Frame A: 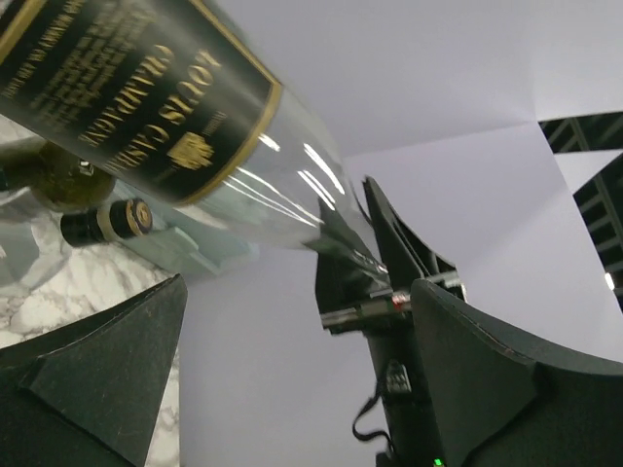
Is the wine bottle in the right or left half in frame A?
left
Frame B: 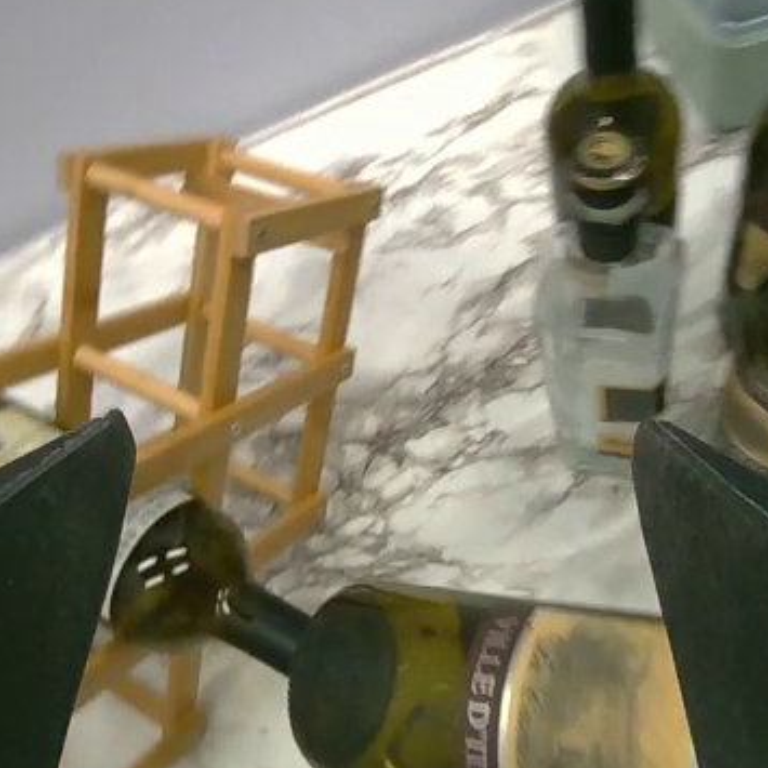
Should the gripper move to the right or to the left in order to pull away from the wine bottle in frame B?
left
